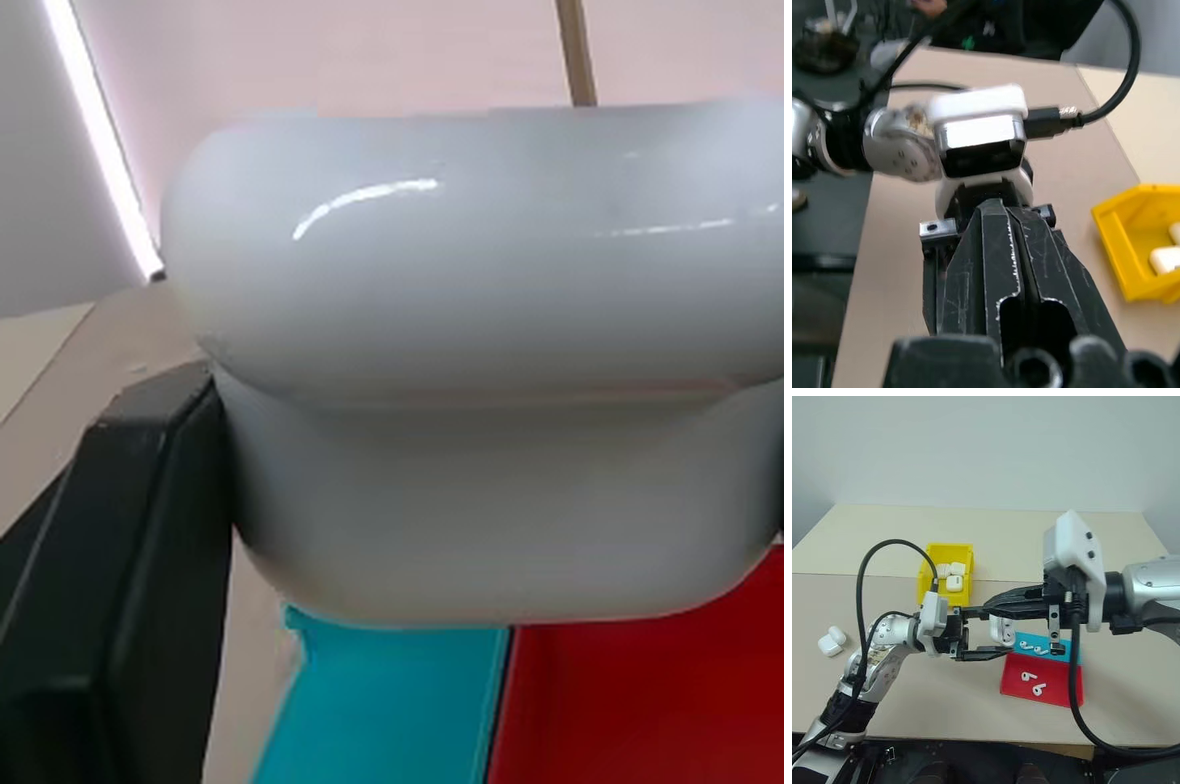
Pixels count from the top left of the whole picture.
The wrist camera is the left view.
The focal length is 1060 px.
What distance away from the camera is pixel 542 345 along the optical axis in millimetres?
75

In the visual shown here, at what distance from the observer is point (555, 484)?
0.089 metres

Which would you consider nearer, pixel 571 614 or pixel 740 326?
pixel 740 326

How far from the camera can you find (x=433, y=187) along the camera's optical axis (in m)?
0.074

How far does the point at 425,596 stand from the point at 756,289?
0.134 ft

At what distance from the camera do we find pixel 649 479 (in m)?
0.088

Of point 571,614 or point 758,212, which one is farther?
point 571,614

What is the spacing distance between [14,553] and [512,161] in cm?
4.3

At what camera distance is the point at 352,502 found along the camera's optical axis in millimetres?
90

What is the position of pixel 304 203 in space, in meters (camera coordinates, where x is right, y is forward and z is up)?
(-0.006, 0.074, 0.013)

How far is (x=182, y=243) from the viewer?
0.076m

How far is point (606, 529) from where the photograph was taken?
0.091 m

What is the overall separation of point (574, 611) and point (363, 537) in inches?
0.81

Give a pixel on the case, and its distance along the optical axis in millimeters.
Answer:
(529, 347), 75 millimeters

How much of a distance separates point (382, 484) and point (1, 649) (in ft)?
0.114

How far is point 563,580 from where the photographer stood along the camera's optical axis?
0.094 meters

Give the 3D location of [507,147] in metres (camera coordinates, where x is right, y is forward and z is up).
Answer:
(0.008, 0.075, 0.018)
